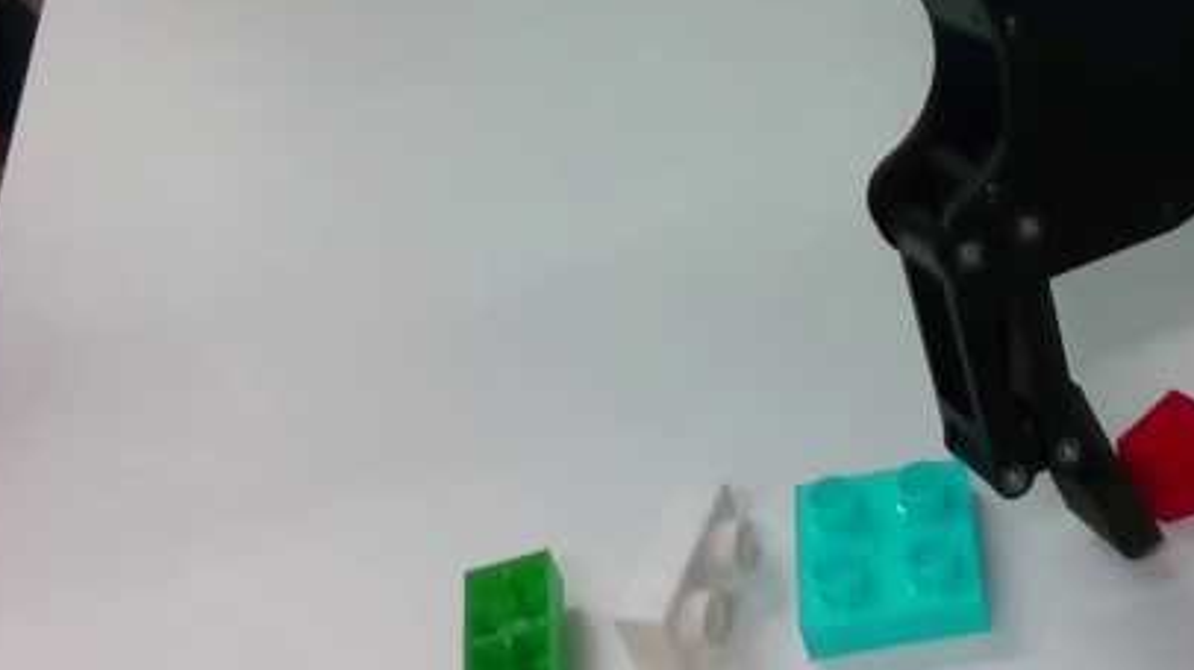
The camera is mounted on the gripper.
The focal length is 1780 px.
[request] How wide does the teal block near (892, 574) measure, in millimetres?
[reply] About 31 millimetres across.
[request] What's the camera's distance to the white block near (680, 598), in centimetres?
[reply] About 30.4 centimetres from the camera.
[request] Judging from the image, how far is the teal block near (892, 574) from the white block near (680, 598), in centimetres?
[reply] About 3.6 centimetres.
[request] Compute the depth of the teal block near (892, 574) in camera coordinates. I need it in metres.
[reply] It's roughly 0.305 metres from the lens.
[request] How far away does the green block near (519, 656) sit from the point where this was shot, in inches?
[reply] It's about 12.1 inches away.
